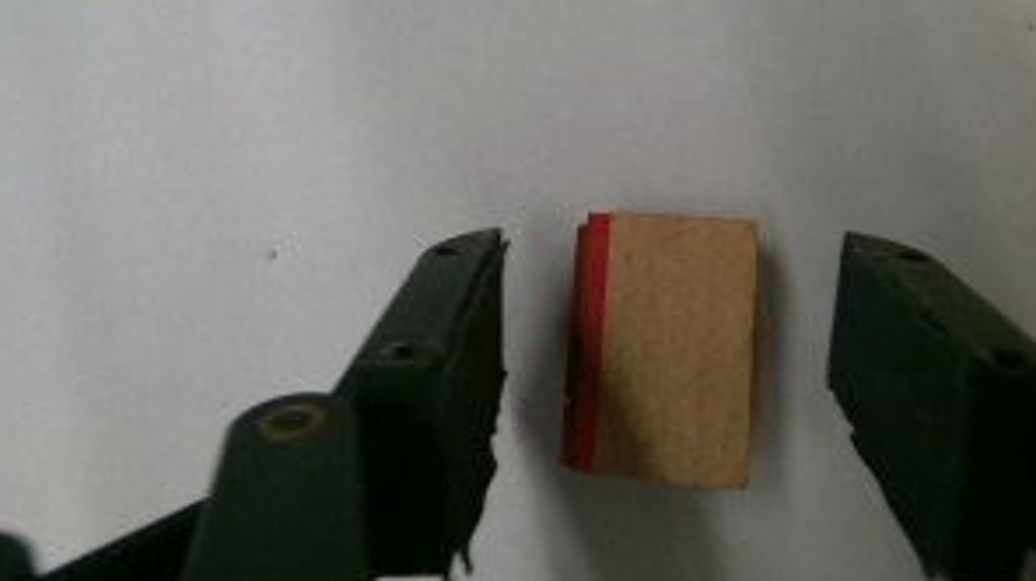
the small wooden block width (cm) = 2.5
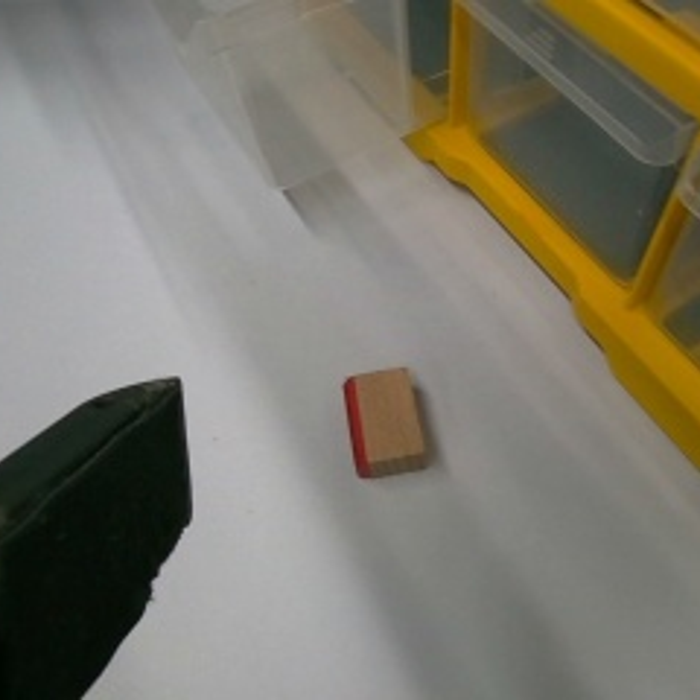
the block width (cm) = 2.6
